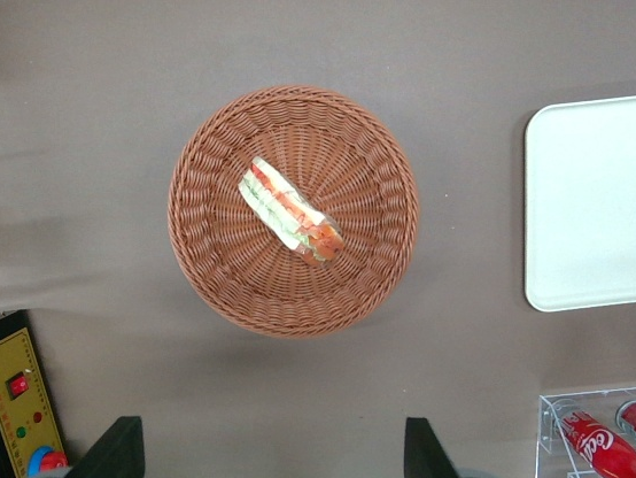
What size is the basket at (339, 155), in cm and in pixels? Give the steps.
True size ≈ 29.0 cm
Edge pixels: (292, 86), (292, 337)
Apparent size = 337 - 86 = 251 px
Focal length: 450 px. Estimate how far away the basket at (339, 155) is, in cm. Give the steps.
Depth = focal length · true size / apparent size = 450 · 29.0 / 251 = 52.0 cm
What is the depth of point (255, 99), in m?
0.49
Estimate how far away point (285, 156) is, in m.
0.55
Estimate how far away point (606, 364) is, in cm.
62.8
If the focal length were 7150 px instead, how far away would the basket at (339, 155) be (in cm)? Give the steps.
Depth = focal length · true size / apparent size = 7150 · 29.0 / 251 = 826.1 cm
